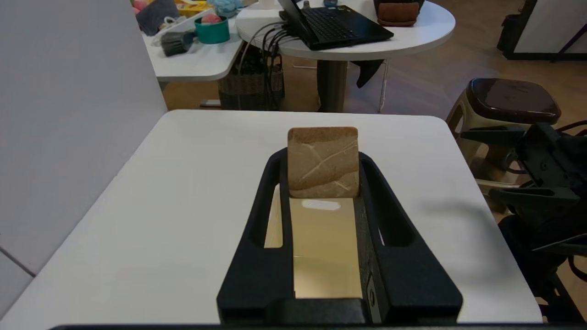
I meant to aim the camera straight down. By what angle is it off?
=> 48°
